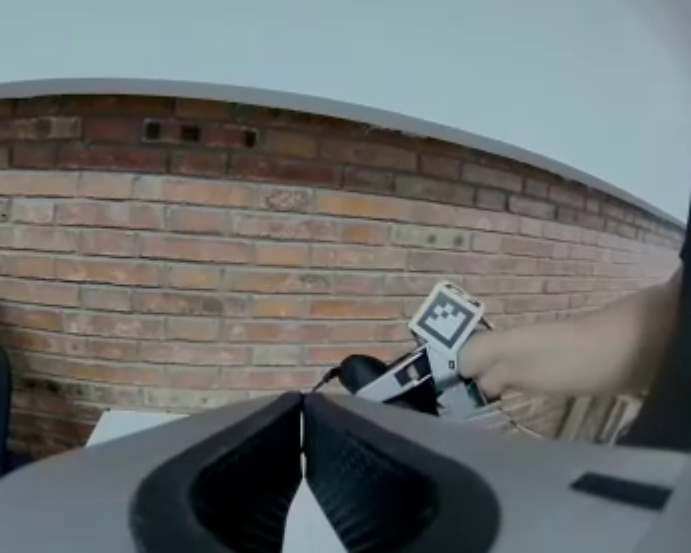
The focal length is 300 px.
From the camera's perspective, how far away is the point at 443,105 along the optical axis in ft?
1.71

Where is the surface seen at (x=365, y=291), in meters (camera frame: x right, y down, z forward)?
(0.047, 0.035, 0.711)

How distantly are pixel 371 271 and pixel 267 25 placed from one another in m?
0.54

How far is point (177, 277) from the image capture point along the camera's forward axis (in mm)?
552

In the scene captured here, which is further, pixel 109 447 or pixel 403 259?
pixel 403 259

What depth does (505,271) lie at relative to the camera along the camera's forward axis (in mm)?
865

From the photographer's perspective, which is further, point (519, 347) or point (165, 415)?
point (165, 415)

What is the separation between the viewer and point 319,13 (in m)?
0.40

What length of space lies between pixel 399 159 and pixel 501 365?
0.49m

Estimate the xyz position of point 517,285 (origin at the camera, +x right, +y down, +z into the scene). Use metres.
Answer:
(0.530, 0.033, 0.899)

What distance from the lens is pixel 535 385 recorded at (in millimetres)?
334

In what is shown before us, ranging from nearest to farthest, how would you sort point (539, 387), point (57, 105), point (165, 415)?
point (539, 387), point (57, 105), point (165, 415)

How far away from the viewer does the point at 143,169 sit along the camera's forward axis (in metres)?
0.48

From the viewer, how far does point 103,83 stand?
32.5cm

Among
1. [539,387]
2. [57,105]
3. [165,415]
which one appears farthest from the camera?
[165,415]

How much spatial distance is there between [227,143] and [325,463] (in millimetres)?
585

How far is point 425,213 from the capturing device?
2.366ft

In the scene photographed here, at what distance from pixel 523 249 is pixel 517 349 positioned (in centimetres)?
65.3

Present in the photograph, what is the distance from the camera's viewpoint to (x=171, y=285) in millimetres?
551

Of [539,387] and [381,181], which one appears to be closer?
[539,387]

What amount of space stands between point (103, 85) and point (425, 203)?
708mm

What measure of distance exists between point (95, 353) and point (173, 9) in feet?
2.28

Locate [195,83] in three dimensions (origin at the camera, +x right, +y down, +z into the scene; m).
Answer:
(-0.221, -0.296, 0.368)
